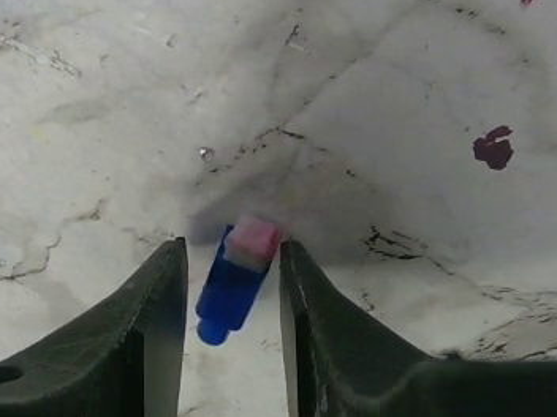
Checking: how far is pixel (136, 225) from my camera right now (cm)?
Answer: Seen from the camera, pixel (136, 225) lies at a depth of 15.7 cm.
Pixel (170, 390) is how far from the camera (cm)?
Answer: Relative to the camera, pixel (170, 390) sits at a depth of 11.9 cm.
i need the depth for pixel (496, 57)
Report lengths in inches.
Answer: The range from the camera to pixel (496, 57) is 4.4 in.
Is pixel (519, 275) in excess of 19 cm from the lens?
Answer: no
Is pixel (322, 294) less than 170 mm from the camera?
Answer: yes
